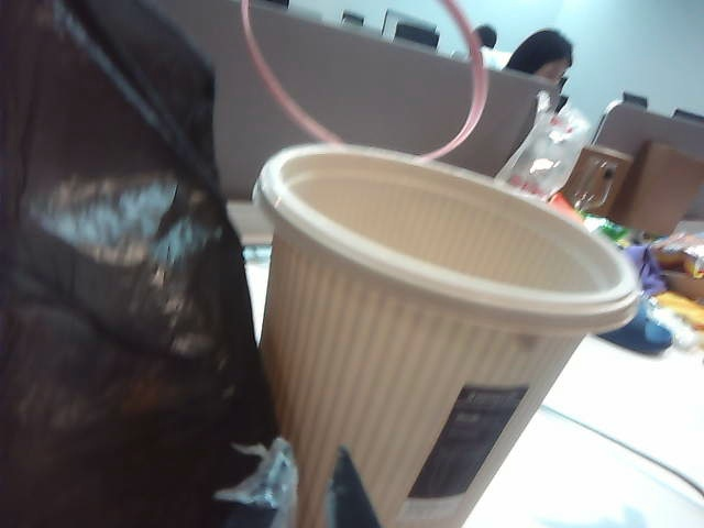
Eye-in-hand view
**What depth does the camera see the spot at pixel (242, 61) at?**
28.1 inches.

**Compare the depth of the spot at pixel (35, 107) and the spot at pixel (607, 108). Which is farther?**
The spot at pixel (607, 108).

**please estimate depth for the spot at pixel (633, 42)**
185.3 inches.

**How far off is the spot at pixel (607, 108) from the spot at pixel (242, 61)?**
36.2 inches.

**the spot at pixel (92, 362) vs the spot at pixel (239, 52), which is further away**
The spot at pixel (239, 52).

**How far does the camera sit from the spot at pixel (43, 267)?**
9.5 inches.

